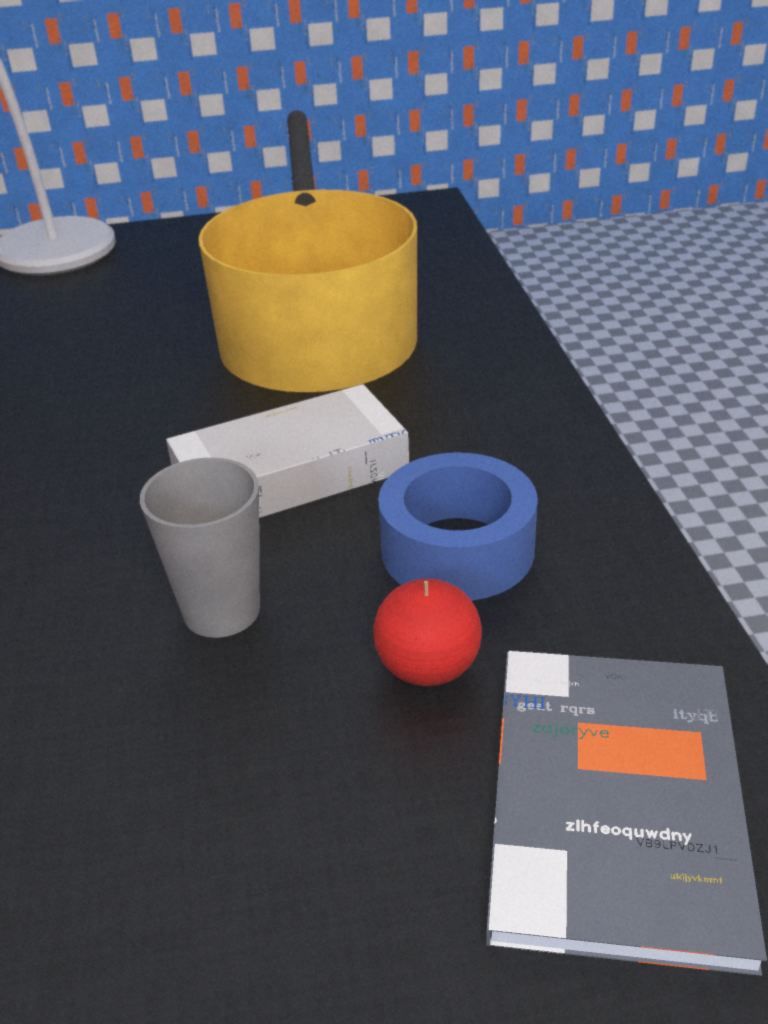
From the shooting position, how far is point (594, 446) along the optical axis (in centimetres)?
86.7

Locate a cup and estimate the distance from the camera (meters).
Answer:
(210, 550), 0.650 meters

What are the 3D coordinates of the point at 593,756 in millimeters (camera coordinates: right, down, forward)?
(119, 138, 595)

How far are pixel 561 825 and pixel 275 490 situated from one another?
1.153 ft

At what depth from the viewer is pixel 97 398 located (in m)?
0.964

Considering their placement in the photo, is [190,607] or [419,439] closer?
[190,607]

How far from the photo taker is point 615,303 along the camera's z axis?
115.22 inches

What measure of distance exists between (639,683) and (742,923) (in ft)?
0.526

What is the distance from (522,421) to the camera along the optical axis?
2.959ft

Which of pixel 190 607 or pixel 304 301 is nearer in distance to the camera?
pixel 190 607

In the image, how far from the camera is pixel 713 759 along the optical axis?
1.933 feet

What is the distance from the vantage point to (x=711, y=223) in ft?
10.956

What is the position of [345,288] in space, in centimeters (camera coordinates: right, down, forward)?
(-3.3, -19.1, 89.9)

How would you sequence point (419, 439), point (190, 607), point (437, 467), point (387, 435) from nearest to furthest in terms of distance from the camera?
point (190, 607) < point (437, 467) < point (387, 435) < point (419, 439)

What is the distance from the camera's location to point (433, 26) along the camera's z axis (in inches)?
117.05

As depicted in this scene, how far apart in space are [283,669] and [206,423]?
31.5cm

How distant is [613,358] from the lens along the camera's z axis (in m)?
2.683

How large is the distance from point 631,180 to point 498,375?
2.647 m
